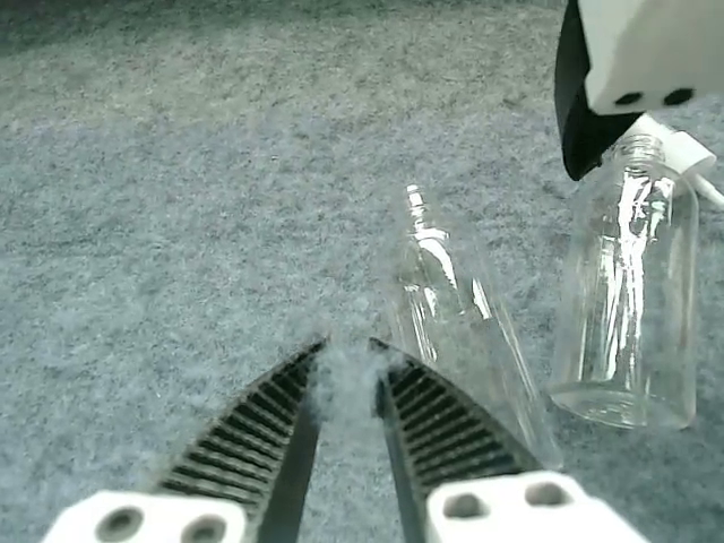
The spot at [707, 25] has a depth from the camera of 102 mm.
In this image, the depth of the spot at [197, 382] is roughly 202 mm.
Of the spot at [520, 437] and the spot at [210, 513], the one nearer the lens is the spot at [210, 513].
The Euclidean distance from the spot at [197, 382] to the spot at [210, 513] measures 135 mm.
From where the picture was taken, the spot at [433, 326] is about 203 mm away.
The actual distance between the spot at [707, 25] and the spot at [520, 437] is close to 135 mm.
